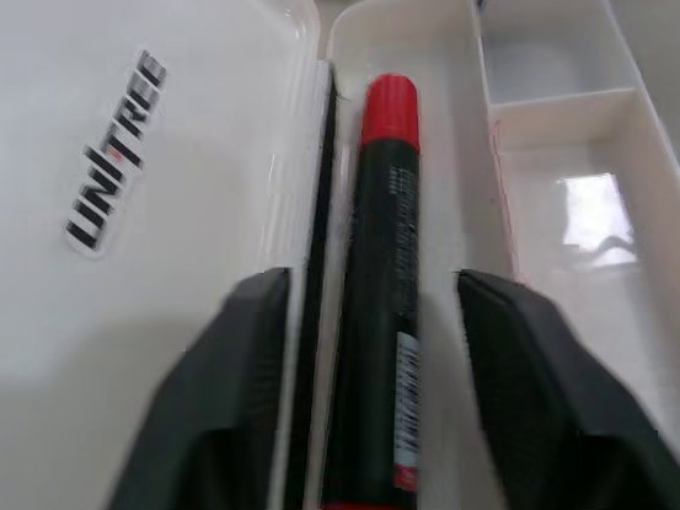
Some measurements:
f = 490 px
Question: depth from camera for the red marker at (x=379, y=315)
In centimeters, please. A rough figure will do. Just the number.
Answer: 10

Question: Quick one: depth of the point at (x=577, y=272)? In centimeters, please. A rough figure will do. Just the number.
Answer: 11

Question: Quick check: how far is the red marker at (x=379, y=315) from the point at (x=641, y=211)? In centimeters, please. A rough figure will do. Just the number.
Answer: 7

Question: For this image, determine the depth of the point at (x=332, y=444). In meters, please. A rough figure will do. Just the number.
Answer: 0.09

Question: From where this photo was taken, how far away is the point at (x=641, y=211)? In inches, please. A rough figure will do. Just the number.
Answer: 4

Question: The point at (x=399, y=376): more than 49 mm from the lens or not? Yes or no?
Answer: Yes

